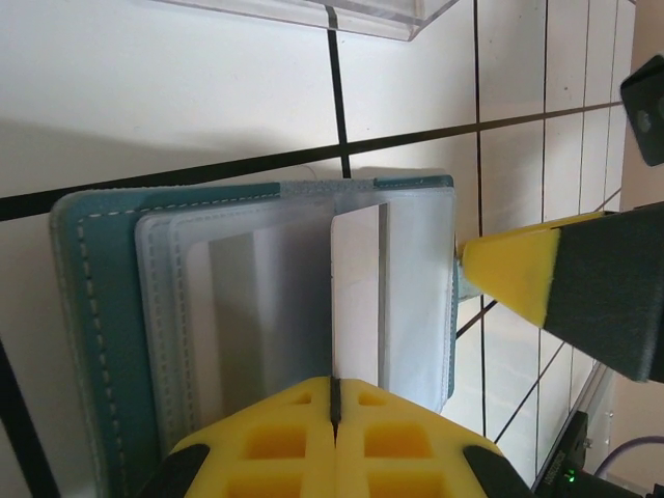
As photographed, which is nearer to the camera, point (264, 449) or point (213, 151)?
point (264, 449)

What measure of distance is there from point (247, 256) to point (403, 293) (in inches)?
2.72

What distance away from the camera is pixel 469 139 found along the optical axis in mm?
195

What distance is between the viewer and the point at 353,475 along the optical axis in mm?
56

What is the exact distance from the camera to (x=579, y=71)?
0.314 metres

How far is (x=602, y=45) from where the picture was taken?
0.354m

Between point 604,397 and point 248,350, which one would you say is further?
point 604,397

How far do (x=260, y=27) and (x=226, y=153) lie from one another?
3.4 cm

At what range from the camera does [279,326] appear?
0.096 metres

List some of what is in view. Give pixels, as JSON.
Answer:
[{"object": "pale credit card", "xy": [358, 292]}]

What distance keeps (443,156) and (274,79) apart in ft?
0.309

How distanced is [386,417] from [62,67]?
0.286 feet

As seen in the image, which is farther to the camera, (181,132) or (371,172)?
(371,172)

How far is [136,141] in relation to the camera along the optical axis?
86mm

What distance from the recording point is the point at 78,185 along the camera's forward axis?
0.079 m

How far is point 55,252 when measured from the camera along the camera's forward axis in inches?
2.96

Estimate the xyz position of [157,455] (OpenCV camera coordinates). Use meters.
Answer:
(-0.031, 0.037, 0.073)

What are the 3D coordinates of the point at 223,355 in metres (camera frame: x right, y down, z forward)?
(-0.022, 0.021, 0.084)
